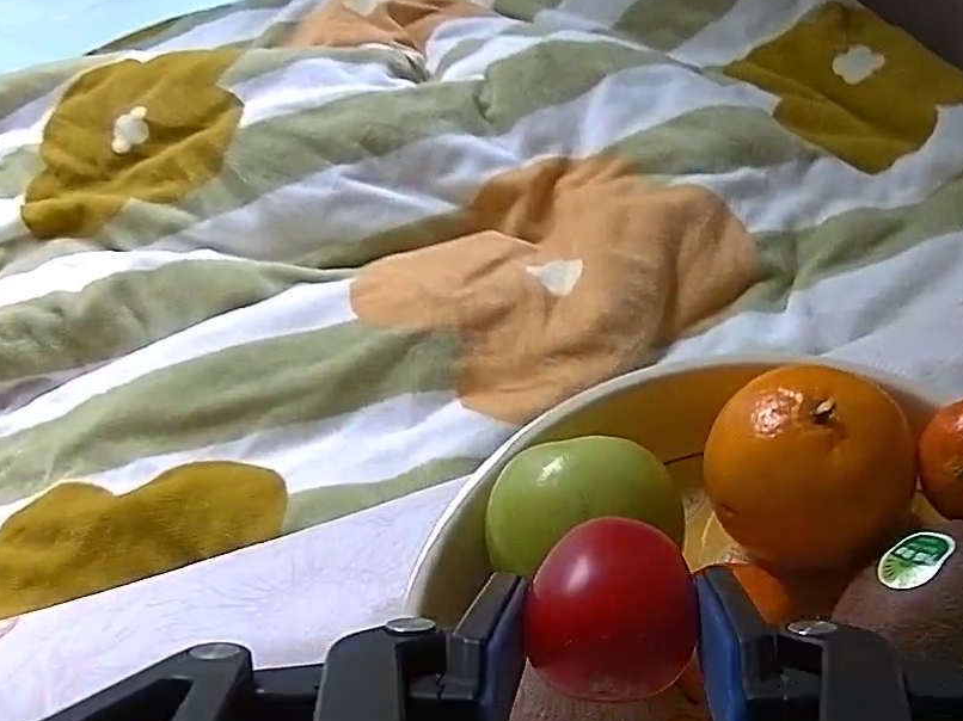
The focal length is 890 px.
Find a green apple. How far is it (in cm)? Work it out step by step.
Position in the image: (581, 488)
Opposite edges: (484, 519), (674, 483)
Size in pixels = √((674 - 484)² + (519 - 483)²) = 193 px
Actual size ≈ 5.2 cm
Depth = focal length · actual size / size in pixels = 890 · 5.2 / 193 = 24.0 cm
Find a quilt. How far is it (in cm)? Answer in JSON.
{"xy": [388, 183], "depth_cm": 68.0}
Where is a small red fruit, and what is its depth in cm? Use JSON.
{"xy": [612, 607], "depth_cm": 13.6}
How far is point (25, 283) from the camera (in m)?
0.648
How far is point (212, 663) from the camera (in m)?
0.094
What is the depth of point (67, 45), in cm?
110.4
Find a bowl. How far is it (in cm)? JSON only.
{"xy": [437, 554], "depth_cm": 23.7}
